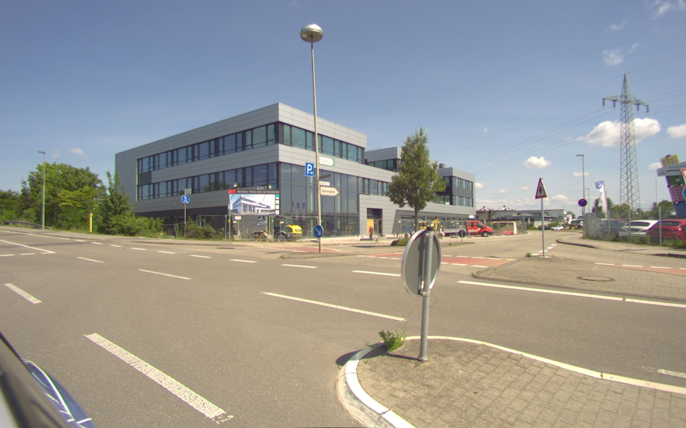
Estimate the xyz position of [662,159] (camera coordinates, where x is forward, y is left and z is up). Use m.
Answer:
(33.80, -30.81, 4.87)

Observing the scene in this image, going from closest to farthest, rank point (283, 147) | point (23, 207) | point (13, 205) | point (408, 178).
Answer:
point (408, 178) → point (283, 147) → point (23, 207) → point (13, 205)

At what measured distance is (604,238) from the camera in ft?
76.5

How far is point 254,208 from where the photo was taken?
2793 cm

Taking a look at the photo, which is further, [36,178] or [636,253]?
[36,178]

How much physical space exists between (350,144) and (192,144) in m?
21.8

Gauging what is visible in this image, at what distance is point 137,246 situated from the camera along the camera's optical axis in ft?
73.8

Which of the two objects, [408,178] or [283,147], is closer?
[408,178]

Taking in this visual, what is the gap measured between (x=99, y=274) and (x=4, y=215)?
55.3 meters

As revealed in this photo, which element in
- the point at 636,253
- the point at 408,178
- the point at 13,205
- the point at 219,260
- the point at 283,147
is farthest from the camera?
the point at 13,205

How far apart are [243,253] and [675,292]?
16641 millimetres

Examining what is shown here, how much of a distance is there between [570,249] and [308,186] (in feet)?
95.9

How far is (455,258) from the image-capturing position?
13.5 m

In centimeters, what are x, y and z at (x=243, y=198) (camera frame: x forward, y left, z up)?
(2777, 737, 112)

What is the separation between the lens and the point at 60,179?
43889 mm

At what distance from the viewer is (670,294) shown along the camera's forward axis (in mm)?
6457

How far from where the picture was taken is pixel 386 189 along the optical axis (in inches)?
909

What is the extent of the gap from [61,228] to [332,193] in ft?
125

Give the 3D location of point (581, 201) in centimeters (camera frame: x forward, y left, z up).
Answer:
(2700, -1845, 82)

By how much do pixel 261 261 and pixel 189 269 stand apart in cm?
300

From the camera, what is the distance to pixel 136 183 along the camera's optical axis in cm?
5867

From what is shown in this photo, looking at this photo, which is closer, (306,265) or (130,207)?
(306,265)

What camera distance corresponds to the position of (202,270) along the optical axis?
10997 millimetres
